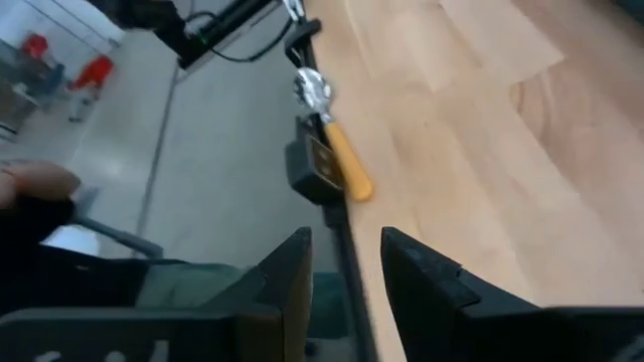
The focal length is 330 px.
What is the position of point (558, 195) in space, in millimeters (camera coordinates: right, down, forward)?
(146, 8, 197)

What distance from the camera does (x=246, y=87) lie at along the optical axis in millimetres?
2228

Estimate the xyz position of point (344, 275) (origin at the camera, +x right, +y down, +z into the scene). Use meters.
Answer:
(0.019, 0.070, 0.248)

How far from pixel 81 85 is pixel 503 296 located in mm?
5561

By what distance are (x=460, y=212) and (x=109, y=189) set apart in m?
3.123

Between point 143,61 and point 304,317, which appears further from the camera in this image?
point 143,61

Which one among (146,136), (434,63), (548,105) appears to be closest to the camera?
(548,105)

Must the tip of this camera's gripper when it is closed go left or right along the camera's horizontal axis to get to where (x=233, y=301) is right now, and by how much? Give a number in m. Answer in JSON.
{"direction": "left", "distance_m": 0.026}

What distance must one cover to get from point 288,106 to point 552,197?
69.74 inches

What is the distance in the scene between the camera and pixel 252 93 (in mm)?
2159

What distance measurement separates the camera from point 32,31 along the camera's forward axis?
414.8cm

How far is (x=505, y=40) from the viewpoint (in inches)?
10.72

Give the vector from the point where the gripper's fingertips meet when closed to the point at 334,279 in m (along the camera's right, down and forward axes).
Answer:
(0.001, 0.056, 0.142)

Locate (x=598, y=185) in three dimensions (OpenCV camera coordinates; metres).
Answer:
(0.163, 0.002, 0.189)

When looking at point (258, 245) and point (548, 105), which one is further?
point (258, 245)

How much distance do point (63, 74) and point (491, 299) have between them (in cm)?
583.3

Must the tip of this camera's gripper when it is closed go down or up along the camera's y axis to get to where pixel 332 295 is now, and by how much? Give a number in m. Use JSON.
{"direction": "down", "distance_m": 0.066}

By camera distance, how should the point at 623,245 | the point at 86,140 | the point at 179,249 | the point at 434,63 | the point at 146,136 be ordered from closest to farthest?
1. the point at 623,245
2. the point at 434,63
3. the point at 179,249
4. the point at 146,136
5. the point at 86,140

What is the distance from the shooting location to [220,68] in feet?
8.462

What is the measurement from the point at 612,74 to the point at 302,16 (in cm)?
39.0

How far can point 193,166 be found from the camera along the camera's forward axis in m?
2.148

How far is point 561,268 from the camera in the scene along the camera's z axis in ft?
0.594

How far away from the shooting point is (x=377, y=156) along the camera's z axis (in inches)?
11.43

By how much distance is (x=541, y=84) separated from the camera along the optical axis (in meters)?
0.238

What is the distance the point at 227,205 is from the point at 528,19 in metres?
1.670

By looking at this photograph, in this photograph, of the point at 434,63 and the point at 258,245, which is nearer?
the point at 434,63

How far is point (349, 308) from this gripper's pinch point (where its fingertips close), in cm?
14.5
